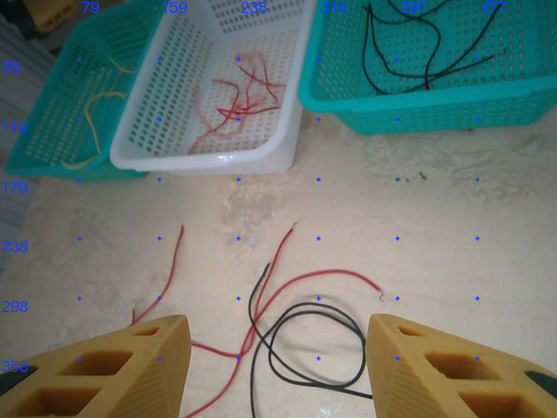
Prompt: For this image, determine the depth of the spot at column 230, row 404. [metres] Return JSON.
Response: {"value_m": 0.370}

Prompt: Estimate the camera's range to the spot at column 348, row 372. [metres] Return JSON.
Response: {"value_m": 0.334}

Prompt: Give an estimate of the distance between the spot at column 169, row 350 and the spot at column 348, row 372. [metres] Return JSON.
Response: {"value_m": 0.301}

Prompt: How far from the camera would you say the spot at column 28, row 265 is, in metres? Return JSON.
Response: {"value_m": 0.623}

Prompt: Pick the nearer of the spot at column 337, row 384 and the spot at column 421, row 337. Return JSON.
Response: {"value": "spot at column 421, row 337"}

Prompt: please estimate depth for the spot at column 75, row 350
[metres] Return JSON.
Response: {"value_m": 0.071}

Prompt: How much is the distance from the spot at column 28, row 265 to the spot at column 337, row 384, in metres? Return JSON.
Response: {"value_m": 0.595}

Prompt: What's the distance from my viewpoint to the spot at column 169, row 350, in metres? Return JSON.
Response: {"value_m": 0.079}

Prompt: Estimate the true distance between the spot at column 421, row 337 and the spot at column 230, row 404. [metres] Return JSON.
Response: {"value_m": 0.356}

